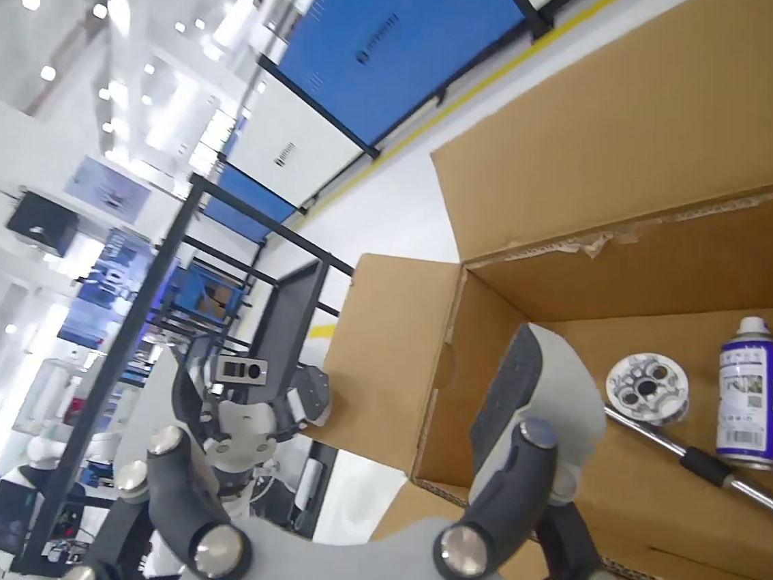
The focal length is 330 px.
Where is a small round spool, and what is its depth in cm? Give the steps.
Position in the image: (647, 386)
Edges: (647, 353), (647, 422)
Size in pixels = 422 - 353 = 69 px
Actual size ≈ 5.8 cm
Distance from the camera = focal length * actual size / size in pixels = 330 * 5.8 / 69 = 27.7 cm
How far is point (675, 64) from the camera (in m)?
0.174
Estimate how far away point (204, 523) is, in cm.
6.2
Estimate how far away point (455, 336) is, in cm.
34.4
